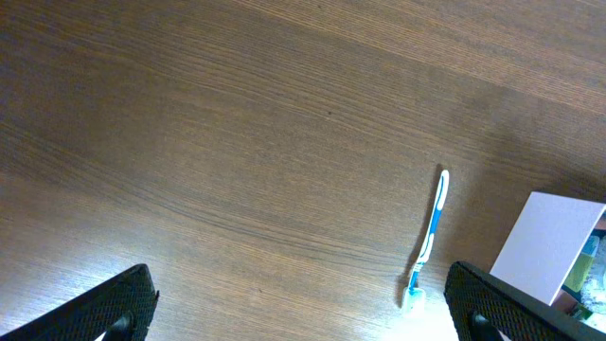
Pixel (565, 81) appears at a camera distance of 38.0 centimeters.
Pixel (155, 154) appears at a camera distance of 37.9 centimeters.
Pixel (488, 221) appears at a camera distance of 38.9 centimeters.
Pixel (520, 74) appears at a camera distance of 37.9 centimeters.
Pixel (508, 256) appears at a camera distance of 36.9 centimeters.
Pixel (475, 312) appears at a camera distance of 8.1 centimeters.
